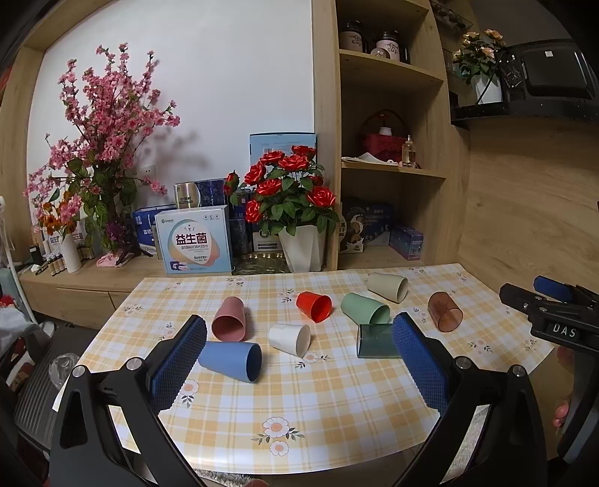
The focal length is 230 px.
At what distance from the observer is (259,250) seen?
0.972 m

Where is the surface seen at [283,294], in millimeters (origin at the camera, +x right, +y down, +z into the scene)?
(-40, 124, 621)

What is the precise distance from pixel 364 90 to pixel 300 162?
61.1cm

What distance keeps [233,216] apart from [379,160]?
0.585m

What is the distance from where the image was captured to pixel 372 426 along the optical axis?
253 mm

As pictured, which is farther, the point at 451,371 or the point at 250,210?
the point at 250,210

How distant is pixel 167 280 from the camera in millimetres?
673

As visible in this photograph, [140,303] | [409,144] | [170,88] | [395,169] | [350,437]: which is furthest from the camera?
[170,88]

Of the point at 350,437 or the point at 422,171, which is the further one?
the point at 422,171

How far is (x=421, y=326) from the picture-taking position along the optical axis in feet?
1.528

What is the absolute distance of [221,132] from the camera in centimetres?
87.2

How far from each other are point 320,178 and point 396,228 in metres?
0.473

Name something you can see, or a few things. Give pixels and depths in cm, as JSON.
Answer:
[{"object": "smoky-teal translucent cup", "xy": [374, 341], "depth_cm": 37.1}]

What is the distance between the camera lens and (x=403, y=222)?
3.278ft

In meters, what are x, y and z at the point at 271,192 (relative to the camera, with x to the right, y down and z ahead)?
(-0.066, -0.143, 0.574)

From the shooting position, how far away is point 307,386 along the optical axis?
340 millimetres

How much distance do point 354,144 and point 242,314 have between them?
2.644ft

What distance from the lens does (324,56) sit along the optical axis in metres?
0.583
